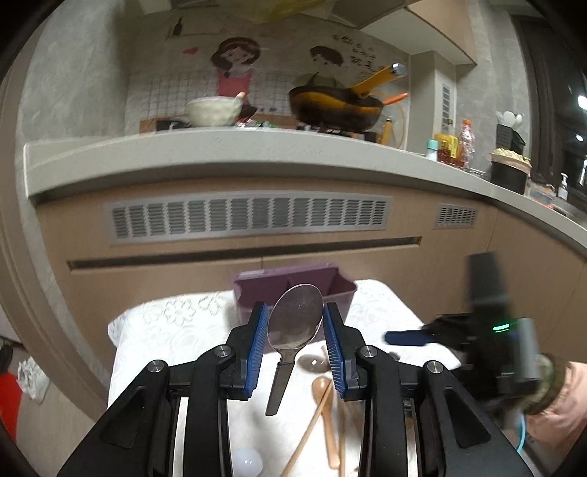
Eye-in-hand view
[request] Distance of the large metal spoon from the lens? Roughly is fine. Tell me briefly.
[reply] 125 mm.
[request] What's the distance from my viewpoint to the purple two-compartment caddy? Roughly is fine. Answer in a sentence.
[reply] I'd estimate 355 mm.
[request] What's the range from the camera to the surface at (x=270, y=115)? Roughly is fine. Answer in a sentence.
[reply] The camera is 810 mm from the surface at (x=270, y=115).
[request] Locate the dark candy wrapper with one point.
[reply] I can't spot any dark candy wrapper.
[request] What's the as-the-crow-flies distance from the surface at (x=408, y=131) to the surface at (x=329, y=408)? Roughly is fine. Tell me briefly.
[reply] Around 1267 mm, point to point.
